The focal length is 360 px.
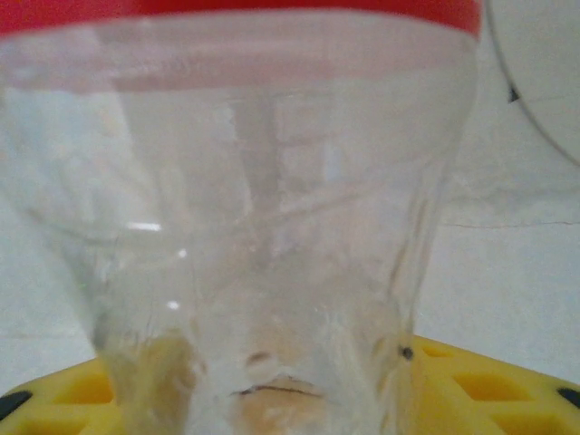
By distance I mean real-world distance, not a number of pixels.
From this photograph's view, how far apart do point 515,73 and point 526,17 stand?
2.4 centimetres

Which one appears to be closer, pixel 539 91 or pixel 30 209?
pixel 539 91

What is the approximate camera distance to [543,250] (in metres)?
0.174

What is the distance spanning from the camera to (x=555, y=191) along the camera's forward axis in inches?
6.69

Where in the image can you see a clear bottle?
(264, 200)

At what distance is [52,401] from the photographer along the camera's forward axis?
61mm

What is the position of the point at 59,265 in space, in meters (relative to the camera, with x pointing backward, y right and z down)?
(-0.175, -0.112, 0.023)

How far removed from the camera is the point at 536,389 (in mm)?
63

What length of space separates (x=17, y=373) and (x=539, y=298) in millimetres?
267

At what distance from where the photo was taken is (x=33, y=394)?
0.063 meters

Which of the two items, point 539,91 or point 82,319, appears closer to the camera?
point 539,91

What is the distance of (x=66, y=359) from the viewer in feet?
0.584

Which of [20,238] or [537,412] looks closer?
[537,412]

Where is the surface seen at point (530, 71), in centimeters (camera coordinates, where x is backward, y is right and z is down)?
(-14.8, 10.3, -6.2)

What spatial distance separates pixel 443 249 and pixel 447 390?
0.121m

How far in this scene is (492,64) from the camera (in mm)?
161

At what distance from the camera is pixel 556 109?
0.150 meters

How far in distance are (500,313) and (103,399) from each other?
0.181m
